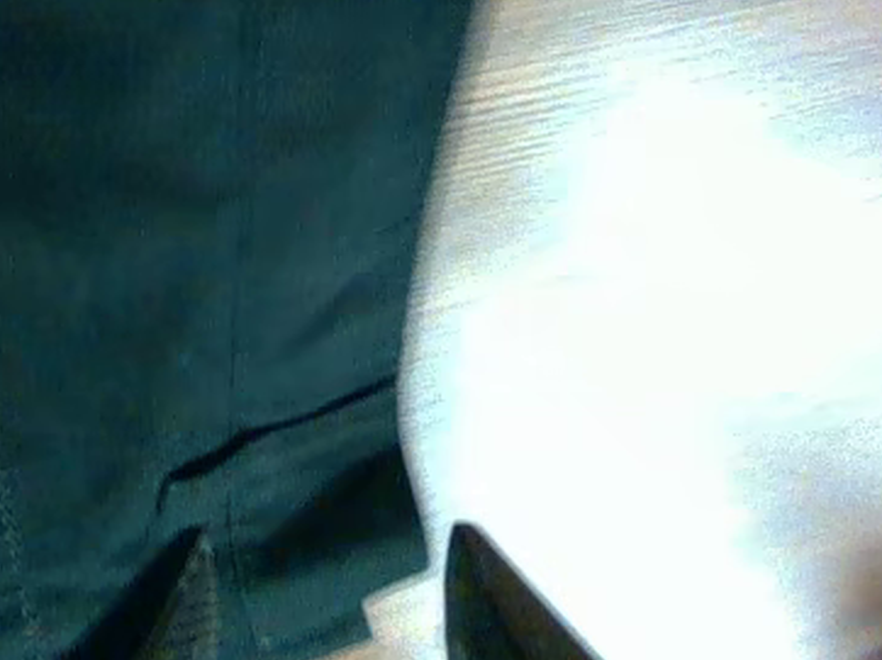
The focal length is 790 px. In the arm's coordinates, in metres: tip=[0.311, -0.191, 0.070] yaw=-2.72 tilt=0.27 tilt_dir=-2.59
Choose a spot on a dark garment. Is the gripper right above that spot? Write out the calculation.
Dark garment: at (1, 101)
Where the gripper would land: (234, 304)
Gap right in the image ≈ -0.039 m
Gap up in the image ≈ 0.044 m
Image right, in the arm's axes = (cos(yaw), sin(yaw)) = (cos(-2.72), sin(-2.72)) = (-0.912, -0.409)
Image up, in the arm's axes = (-sin(yaw), cos(yaw)) = (0.409, -0.912)
Move = gap right · image right + gap up · image up = -0.039 · (-0.912, -0.409) + 0.044 · (0.409, -0.912) = (0.054, -0.024) m
New position = tip + move = (0.311, -0.191) + (0.054, -0.024) = (0.365, -0.215) m
Length of the move = √(0.054² + (-0.024)²) = 0.059 m
Lined up (within 0.02 m)? 0.059 ≥ 0.02, so no
